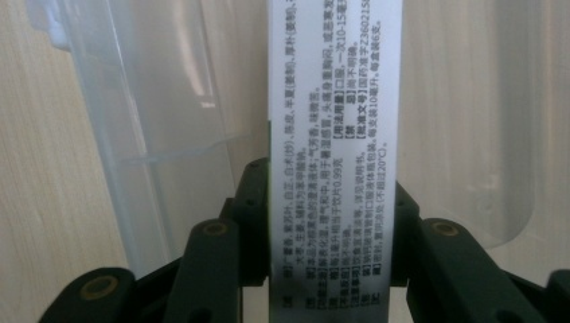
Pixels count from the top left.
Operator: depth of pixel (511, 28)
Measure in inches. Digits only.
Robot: 6.5
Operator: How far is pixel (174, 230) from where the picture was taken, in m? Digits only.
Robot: 0.190
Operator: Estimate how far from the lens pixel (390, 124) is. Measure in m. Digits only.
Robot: 0.067
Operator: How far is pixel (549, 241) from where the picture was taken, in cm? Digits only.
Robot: 19.2
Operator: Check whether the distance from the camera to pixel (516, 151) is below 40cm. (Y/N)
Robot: Y
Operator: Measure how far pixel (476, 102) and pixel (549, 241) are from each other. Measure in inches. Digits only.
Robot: 4.3
